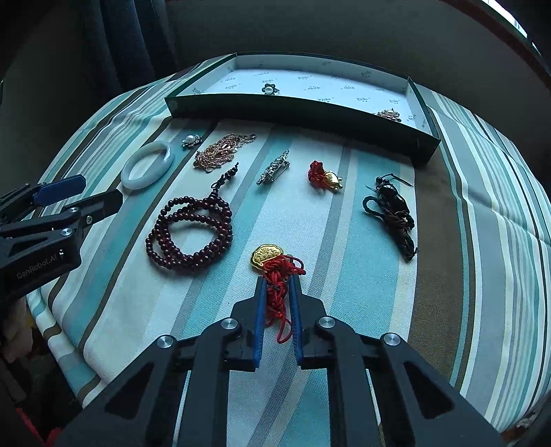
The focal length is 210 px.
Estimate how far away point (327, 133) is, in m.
0.199
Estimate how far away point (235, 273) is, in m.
0.134
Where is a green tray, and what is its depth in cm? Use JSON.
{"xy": [299, 116], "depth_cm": 19.3}
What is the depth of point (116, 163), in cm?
20.6
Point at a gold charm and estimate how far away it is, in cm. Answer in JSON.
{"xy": [267, 256], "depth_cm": 13.5}
